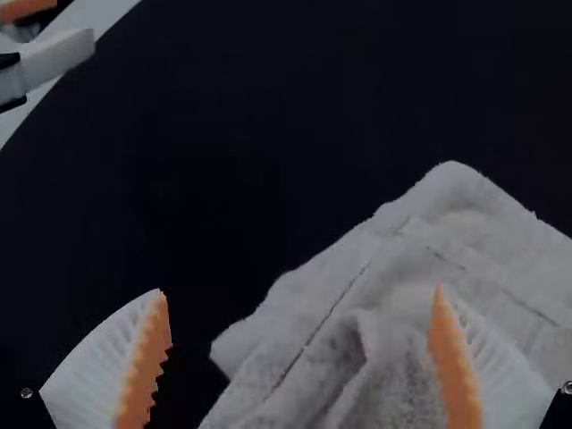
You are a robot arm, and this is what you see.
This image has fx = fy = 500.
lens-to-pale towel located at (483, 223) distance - 19.1 cm
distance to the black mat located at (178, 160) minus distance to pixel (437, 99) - 4.2 cm
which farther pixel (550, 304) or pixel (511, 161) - pixel (511, 161)
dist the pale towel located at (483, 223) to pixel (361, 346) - 7.4 cm
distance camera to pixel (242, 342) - 17.3 cm
